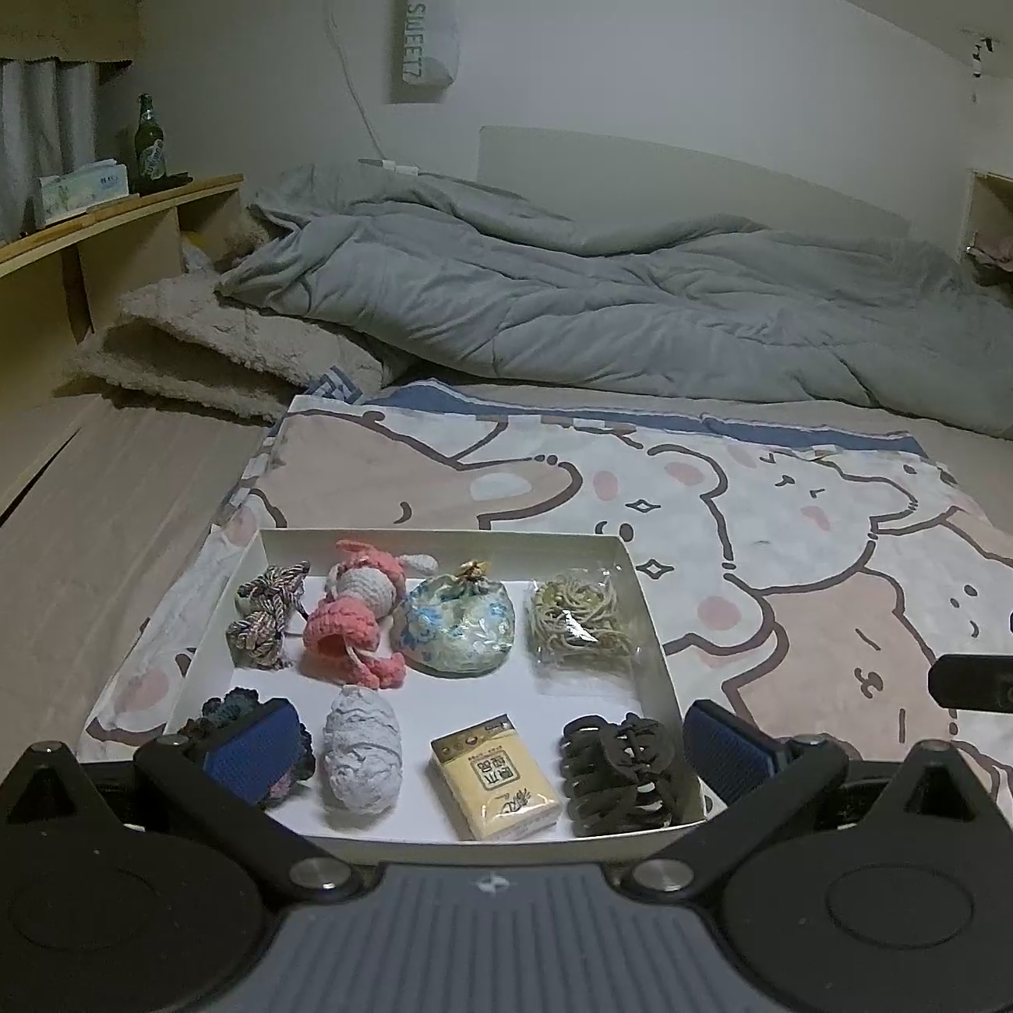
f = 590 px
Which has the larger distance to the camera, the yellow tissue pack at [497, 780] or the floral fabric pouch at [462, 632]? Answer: floral fabric pouch
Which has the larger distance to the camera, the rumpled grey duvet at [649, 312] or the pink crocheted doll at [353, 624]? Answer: rumpled grey duvet
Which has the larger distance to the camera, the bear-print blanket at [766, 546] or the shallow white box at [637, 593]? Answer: bear-print blanket
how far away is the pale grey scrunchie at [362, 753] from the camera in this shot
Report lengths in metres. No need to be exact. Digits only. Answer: 0.32
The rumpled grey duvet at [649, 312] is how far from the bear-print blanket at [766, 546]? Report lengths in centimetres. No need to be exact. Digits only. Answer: 50
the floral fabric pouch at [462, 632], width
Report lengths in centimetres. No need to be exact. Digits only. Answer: 9
